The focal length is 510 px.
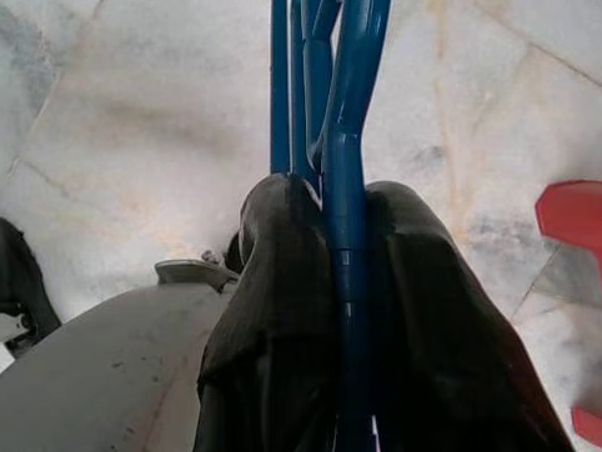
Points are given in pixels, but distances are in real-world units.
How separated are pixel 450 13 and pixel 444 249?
613 mm

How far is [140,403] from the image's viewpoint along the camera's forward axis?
127mm

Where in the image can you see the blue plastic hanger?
(344,111)

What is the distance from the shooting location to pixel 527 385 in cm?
6.2

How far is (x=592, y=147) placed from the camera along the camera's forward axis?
625 millimetres

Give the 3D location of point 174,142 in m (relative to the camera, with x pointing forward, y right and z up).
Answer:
(0.595, -0.152, 0.100)

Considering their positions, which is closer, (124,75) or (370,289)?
(370,289)

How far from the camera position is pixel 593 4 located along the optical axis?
60.9 cm

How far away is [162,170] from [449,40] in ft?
1.24

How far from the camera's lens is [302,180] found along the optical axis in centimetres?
9.3

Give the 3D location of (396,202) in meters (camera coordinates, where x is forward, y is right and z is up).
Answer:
(0.082, 0.015, 0.004)

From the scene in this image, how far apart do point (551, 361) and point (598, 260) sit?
0.557 ft

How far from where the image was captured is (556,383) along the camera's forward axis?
0.66 meters

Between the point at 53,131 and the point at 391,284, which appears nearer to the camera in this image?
the point at 391,284

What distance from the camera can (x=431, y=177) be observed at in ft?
2.04

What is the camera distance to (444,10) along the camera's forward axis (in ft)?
1.97

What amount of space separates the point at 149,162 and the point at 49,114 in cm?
13.1
